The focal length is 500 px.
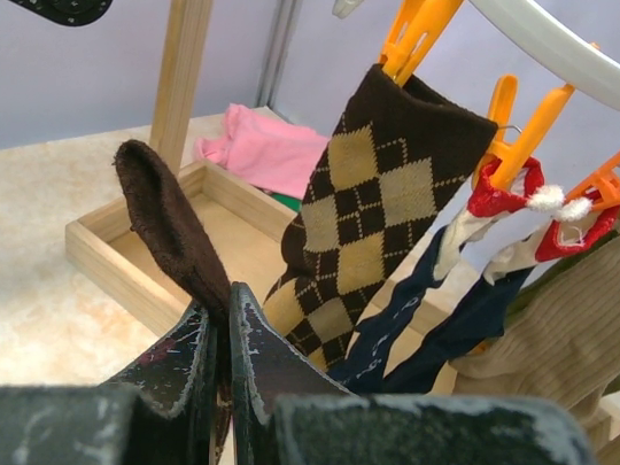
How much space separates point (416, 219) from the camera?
276 mm

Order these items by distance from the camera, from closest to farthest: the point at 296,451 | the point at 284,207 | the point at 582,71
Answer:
the point at 296,451
the point at 582,71
the point at 284,207

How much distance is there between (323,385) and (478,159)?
193 millimetres

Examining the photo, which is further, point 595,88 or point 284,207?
point 284,207

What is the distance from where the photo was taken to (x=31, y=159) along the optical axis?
0.654 metres

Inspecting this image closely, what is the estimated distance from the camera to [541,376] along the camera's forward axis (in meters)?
0.393

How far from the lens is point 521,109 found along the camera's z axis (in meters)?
0.694

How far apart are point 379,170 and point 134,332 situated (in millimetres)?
342

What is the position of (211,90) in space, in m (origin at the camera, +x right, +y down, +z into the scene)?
(-0.187, -0.270, 0.921)

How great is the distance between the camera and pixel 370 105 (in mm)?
260

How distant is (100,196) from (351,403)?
671 millimetres

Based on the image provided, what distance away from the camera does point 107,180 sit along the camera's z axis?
66.7 centimetres

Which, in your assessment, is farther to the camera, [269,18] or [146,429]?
[269,18]

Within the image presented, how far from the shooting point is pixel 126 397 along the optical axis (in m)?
0.034

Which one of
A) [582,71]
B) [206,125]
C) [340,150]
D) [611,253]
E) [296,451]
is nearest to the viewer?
[296,451]

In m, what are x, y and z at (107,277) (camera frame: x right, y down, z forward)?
(-0.217, 0.048, 0.509)

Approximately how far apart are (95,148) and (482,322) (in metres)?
0.616

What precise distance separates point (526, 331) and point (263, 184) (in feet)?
1.384

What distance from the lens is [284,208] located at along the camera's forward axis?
25.69 inches

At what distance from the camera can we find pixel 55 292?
0.503 metres

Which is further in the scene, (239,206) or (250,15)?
(250,15)

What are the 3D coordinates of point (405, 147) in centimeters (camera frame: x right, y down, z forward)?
(4.7, -4.3, 25.9)

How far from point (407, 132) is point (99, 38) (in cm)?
63.5
